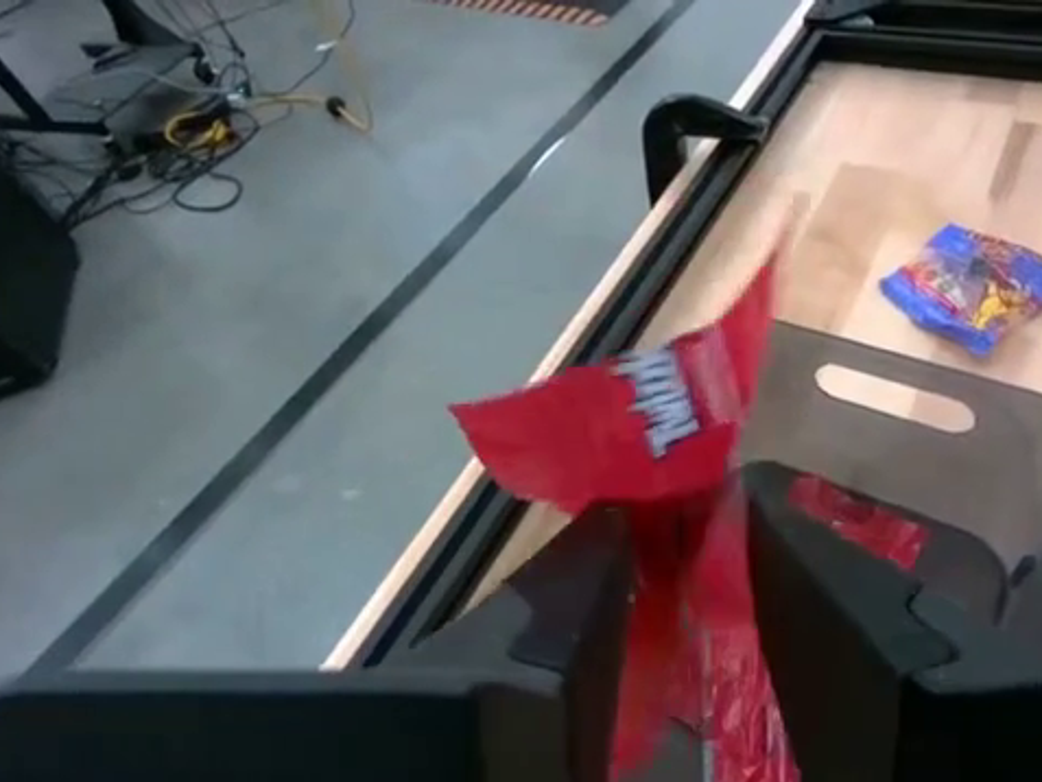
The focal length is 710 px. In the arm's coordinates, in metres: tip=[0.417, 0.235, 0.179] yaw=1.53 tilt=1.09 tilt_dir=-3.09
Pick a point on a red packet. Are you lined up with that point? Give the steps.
Red packet: at (630, 416)
Spot straight below the gripper: (689, 523)
Offset right in the image ≈ -0.006 m
Offset up in the image ≈ 0.004 m
Image right, in the arm's axes = (cos(yaw), sin(yaw)) = (cos(1.53), sin(1.53)) = (0.041, 0.999)
Image up, in the arm's axes = (-sin(yaw), cos(yaw)) = (-0.999, 0.041)
Move = offset right × image right + offset up × image up = -0.006 × (0.041, 0.999) + 0.004 × (-0.999, 0.041) = (-0.004, -0.006) m
Target = tip + move = (0.417, 0.235) + (-0.004, -0.006) = (0.413, 0.229) m
Distance to move = √((-0.004)² + (-0.006)²) = 0.007 m
Lined up (within 0.02 m)? 0.007 < 0.02, so yes
